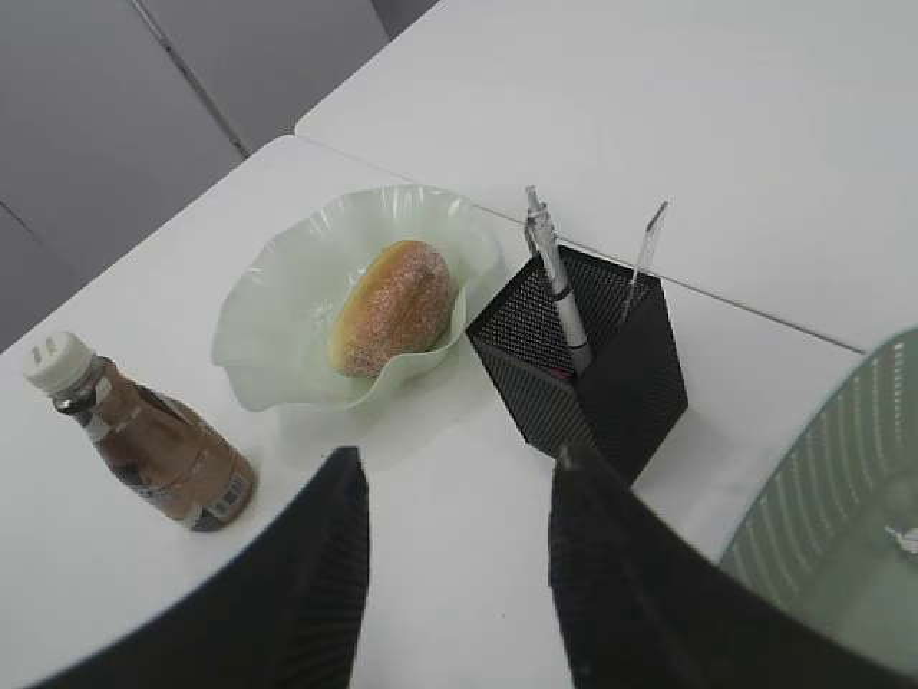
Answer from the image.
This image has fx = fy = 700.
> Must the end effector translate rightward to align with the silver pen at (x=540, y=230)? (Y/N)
Y
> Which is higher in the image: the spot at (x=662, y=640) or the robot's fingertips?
the robot's fingertips
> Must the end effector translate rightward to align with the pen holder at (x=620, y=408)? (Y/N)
Y
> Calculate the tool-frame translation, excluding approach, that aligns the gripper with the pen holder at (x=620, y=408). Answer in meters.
0.085 meters right / 0.112 meters down
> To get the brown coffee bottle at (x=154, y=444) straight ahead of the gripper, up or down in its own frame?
down
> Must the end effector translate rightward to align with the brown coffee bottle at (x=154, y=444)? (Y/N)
N
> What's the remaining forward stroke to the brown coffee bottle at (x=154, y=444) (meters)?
about 0.252 meters
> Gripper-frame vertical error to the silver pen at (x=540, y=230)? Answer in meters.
0.036 meters down
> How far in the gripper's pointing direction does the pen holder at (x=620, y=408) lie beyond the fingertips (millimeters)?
about 196 millimeters
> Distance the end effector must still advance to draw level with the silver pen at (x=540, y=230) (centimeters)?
about 24.7 centimeters
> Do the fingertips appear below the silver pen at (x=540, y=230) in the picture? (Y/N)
Y
